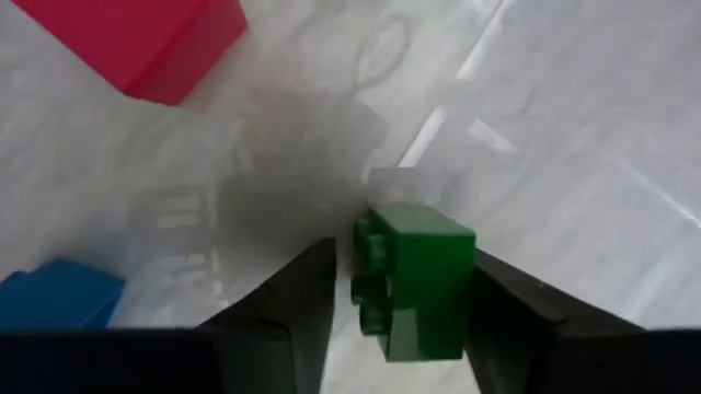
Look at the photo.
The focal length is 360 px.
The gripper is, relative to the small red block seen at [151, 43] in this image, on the right.
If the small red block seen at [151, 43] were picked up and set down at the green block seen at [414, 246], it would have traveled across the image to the right.
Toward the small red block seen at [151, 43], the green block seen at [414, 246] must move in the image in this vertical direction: up.
